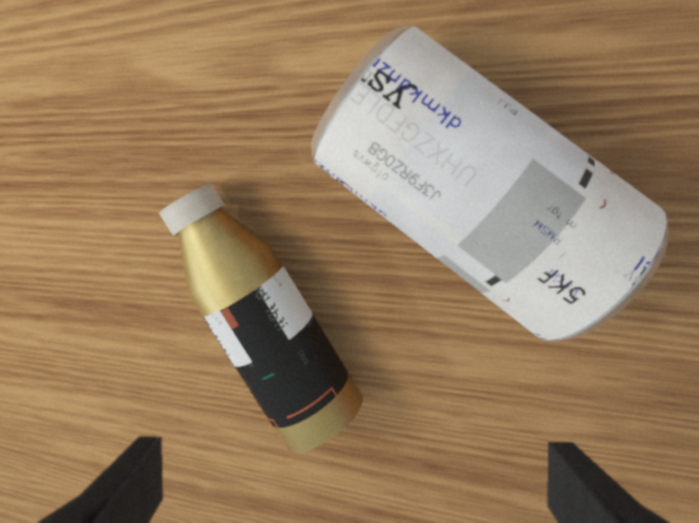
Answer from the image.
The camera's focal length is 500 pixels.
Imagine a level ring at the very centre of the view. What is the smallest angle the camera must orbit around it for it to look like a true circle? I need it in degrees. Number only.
27
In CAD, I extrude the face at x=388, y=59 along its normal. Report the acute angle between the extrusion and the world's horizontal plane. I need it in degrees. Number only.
52
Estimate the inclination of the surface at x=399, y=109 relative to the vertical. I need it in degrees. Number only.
73
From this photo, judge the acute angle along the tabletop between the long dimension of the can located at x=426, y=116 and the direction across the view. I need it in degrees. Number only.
36
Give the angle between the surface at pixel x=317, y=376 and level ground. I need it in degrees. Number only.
56
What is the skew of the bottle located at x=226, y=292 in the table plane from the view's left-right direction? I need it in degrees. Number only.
58
